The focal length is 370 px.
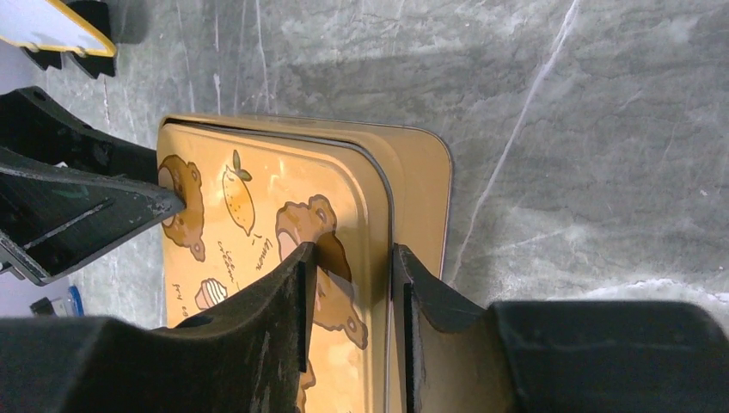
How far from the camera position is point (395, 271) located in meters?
0.13

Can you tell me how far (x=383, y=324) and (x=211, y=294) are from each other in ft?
0.41

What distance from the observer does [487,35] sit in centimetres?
16.3

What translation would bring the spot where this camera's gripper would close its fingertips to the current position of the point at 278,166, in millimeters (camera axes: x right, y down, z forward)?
(-34, -35, 8)

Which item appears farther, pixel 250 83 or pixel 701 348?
pixel 250 83

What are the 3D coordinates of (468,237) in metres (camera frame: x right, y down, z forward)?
(0.048, 0.017, 0.187)

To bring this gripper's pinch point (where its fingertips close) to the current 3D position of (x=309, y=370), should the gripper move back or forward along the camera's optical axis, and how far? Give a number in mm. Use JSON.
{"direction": "forward", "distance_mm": 21}

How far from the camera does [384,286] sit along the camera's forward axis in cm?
14.3

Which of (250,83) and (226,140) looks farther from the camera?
(250,83)

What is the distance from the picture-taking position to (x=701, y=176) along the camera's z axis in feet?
0.42

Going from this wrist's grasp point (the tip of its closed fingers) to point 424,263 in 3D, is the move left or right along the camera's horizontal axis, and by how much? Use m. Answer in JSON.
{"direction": "right", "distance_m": 0.031}

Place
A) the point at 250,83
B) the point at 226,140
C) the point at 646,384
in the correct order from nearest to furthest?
the point at 646,384
the point at 226,140
the point at 250,83

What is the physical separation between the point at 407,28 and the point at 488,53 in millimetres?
45

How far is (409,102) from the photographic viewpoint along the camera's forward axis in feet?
0.63

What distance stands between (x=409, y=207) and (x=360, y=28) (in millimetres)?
109

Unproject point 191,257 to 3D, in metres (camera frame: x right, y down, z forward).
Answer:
(-0.111, 0.033, 0.229)

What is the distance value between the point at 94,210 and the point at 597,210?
0.836 ft

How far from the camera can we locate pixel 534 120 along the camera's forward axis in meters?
0.16

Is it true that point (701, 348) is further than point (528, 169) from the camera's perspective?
No

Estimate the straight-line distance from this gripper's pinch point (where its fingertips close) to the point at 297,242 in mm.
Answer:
28

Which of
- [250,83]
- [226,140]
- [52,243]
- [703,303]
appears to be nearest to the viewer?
[703,303]

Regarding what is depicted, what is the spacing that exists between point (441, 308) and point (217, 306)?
0.170 ft

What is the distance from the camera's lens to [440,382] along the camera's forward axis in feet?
0.20

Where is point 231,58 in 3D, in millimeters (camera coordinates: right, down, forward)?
(-102, -106, 270)

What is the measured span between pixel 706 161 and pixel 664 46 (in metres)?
0.04

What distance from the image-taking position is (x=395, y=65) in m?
0.19

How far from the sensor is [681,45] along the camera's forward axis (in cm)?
12.6
